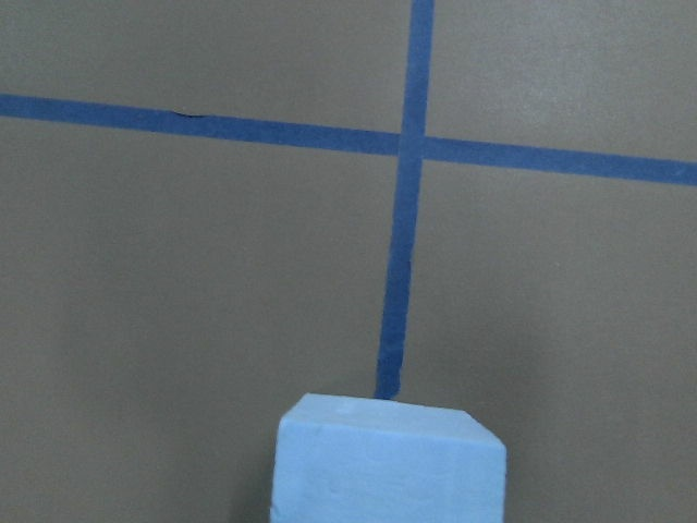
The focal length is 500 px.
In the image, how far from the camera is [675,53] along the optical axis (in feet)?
0.680

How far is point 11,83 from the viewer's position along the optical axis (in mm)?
213

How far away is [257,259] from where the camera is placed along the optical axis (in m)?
0.201

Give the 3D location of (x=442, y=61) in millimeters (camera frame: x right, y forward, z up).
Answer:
(39, 210, 83)

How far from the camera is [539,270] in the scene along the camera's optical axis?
0.647ft

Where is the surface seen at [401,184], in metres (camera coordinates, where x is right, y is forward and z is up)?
(0.021, 0.203, 0.030)

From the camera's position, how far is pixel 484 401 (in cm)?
19.1

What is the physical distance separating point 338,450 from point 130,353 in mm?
106

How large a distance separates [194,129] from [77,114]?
5.0 centimetres

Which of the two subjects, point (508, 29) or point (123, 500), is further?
point (508, 29)

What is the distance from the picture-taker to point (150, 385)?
0.195 metres

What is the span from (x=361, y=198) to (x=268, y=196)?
0.123 feet

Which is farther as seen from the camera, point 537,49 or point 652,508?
point 537,49

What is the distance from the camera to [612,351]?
19.2 cm

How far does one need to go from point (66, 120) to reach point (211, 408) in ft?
0.439

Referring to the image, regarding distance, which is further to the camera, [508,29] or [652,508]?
[508,29]

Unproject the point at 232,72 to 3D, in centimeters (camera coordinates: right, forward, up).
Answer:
(-4.9, 21.1, 7.9)

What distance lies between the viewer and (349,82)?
209mm

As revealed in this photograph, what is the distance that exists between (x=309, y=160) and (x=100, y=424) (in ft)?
0.432

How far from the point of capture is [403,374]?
0.194 meters

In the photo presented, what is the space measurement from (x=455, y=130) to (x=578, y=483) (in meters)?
0.144
